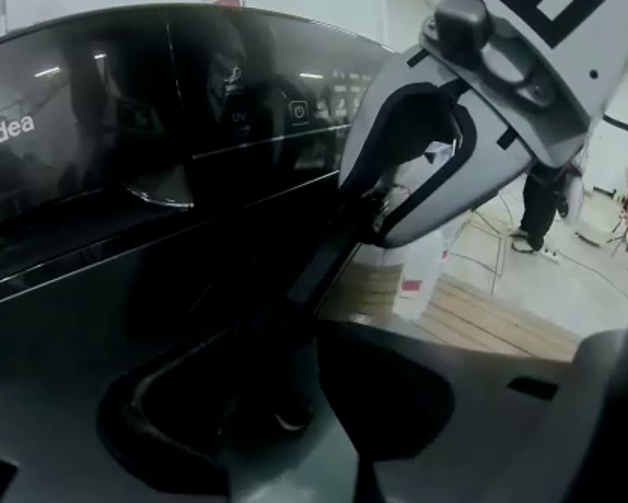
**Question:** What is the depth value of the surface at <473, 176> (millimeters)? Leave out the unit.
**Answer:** 93

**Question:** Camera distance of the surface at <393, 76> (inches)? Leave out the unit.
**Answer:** 4.2

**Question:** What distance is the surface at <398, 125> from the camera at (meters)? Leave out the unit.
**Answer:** 0.129

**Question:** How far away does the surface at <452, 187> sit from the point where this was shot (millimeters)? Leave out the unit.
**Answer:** 100

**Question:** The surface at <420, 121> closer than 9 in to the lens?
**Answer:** yes

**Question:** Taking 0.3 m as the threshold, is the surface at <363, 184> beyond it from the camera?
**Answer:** no

